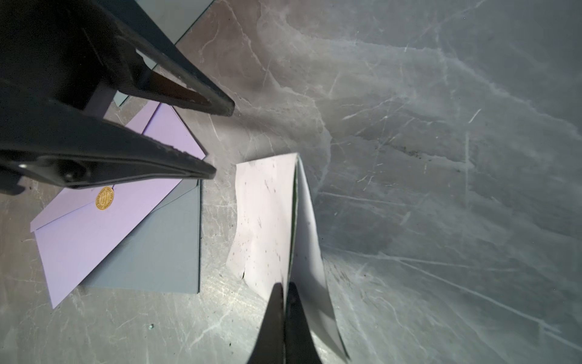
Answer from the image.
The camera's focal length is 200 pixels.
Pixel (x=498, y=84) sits 6 in from the camera.
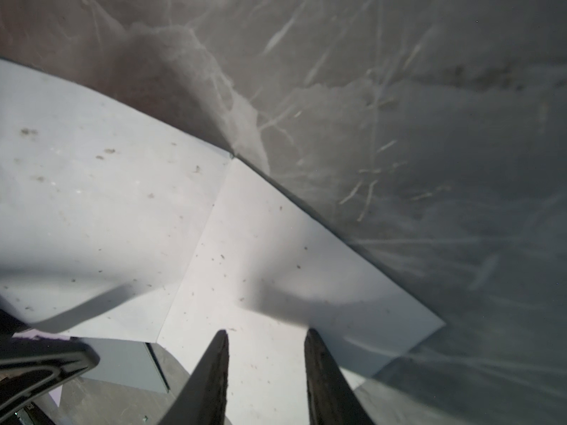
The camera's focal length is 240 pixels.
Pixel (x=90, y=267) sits 4 in from the camera.
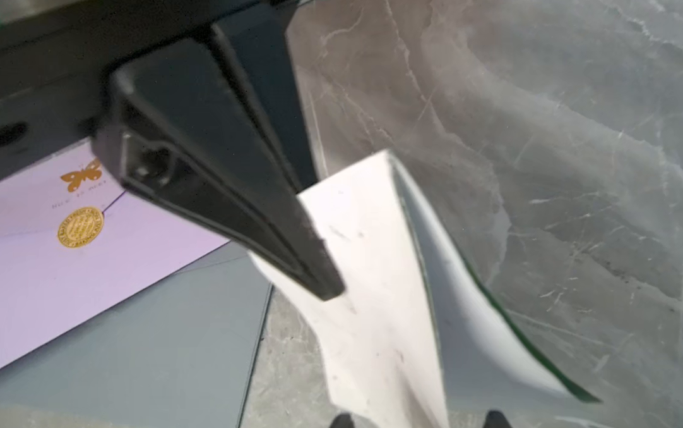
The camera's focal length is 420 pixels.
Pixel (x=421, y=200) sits 4 in from the camera.
